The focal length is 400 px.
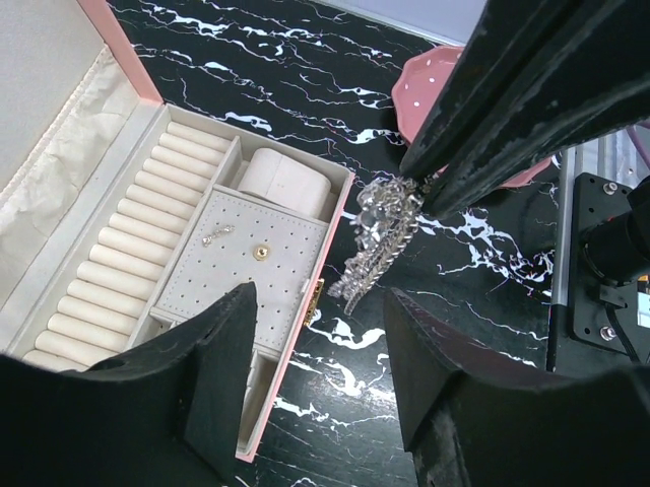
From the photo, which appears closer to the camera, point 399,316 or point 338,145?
point 399,316

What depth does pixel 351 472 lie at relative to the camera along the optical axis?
0.33m

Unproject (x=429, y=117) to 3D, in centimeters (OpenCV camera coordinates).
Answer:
(1.9, -2.5, 7.4)

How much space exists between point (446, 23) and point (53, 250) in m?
0.52

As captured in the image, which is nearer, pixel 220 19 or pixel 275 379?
pixel 275 379

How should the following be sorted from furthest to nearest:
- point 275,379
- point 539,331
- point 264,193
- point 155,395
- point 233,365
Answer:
1. point 539,331
2. point 264,193
3. point 275,379
4. point 233,365
5. point 155,395

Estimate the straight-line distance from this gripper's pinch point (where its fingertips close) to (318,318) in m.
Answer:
0.22

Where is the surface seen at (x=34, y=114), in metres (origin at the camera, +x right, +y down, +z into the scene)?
(-0.184, -0.084, 0.247)

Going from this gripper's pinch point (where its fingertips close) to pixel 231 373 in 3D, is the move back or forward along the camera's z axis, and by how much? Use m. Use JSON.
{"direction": "back", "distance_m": 0.041}

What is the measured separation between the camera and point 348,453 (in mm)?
330

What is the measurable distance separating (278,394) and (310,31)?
0.42 metres

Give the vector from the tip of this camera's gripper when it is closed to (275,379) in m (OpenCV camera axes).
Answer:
(-0.032, 0.070, 0.117)

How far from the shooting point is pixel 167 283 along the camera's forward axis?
285 mm

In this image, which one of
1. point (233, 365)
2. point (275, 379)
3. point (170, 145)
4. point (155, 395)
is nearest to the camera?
point (155, 395)

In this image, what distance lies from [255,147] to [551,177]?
349 millimetres

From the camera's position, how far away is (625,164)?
48.1 centimetres

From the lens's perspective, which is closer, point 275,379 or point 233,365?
point 233,365

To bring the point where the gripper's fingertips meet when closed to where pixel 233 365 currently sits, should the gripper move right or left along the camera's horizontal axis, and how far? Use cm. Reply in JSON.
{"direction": "left", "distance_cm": 2.4}

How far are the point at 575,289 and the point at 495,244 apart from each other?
9.0 cm

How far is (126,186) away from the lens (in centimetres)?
31.2

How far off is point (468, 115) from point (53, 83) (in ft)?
0.94

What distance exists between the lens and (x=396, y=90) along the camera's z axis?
17.50 inches

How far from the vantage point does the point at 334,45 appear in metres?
0.49

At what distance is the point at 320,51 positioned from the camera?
1.573 ft

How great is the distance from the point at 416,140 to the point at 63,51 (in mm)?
278

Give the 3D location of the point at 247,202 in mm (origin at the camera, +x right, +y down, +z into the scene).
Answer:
(-63, -36, 314)

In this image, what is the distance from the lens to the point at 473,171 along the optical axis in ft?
0.23
